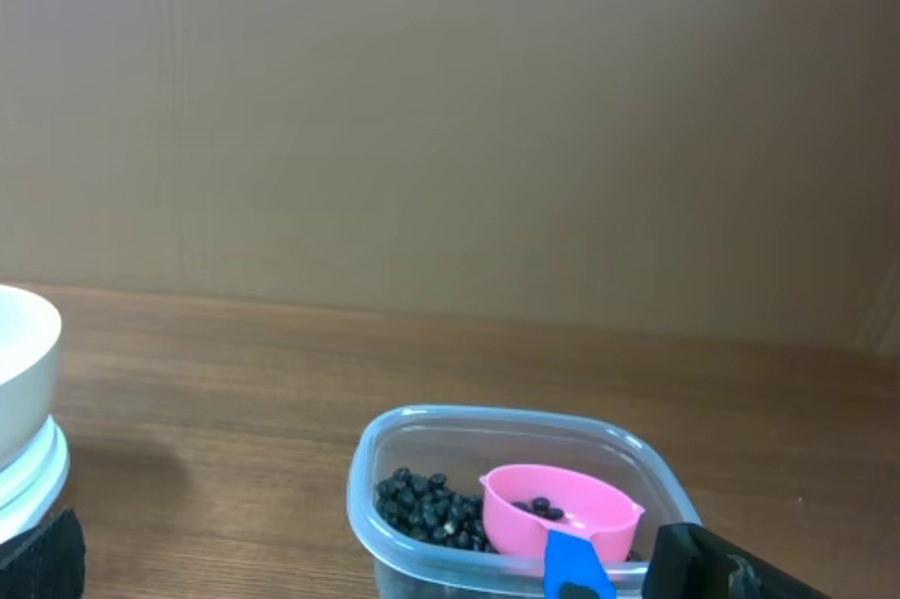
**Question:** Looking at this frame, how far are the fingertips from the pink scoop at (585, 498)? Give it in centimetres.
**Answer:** 25.5 centimetres

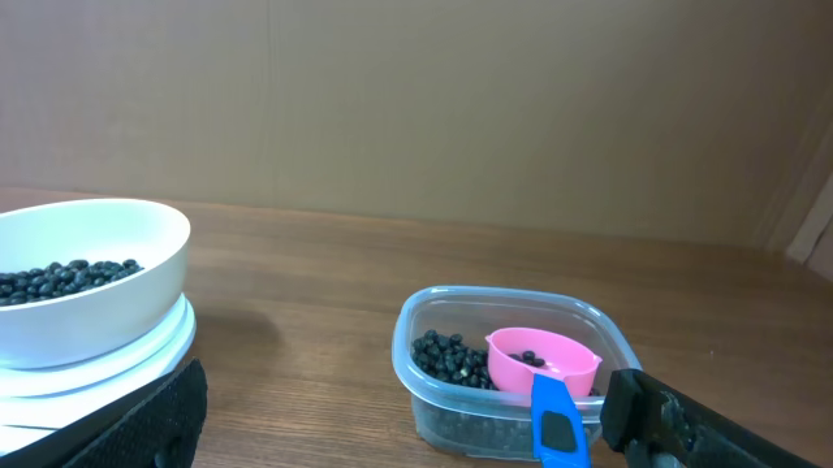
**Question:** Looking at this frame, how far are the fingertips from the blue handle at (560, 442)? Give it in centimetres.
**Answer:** 13.3 centimetres

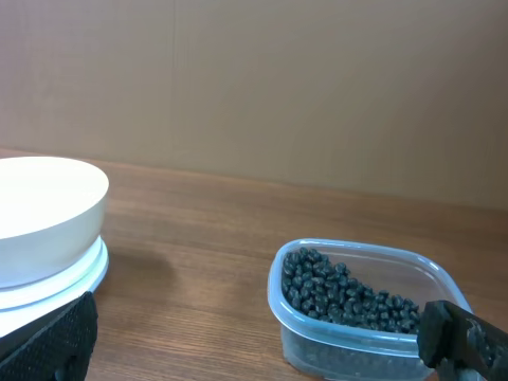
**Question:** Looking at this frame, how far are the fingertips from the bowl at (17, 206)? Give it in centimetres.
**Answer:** 38.6 centimetres

